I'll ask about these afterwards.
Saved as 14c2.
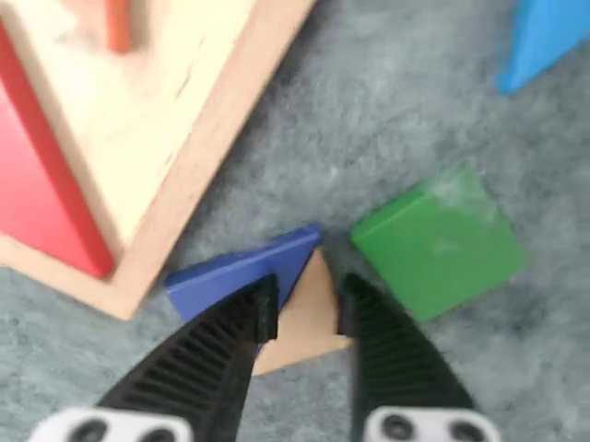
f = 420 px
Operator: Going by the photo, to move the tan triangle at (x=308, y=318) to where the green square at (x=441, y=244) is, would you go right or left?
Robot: Right.
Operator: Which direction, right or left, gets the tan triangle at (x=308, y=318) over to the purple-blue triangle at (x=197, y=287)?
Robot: Left.
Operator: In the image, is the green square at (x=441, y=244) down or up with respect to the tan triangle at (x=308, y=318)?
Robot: Up.
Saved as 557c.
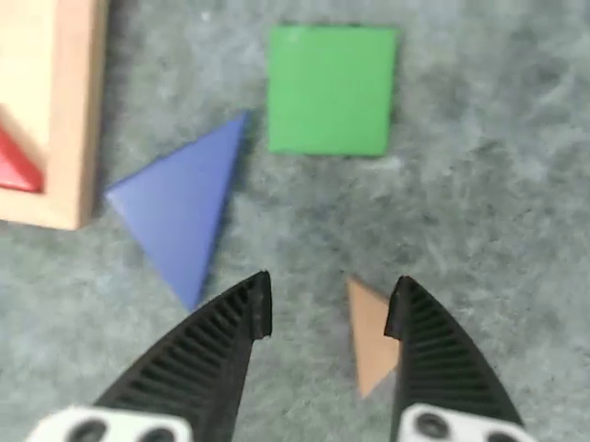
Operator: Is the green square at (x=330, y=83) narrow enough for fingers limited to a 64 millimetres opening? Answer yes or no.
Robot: Yes.
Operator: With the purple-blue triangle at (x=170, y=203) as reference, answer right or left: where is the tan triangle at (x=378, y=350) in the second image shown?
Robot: Right.
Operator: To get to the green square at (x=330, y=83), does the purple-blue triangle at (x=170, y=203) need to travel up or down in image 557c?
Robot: Up.
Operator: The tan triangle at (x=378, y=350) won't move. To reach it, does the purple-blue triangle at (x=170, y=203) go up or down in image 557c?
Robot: Down.
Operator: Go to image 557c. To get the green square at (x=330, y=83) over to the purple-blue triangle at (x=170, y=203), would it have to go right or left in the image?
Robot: Left.
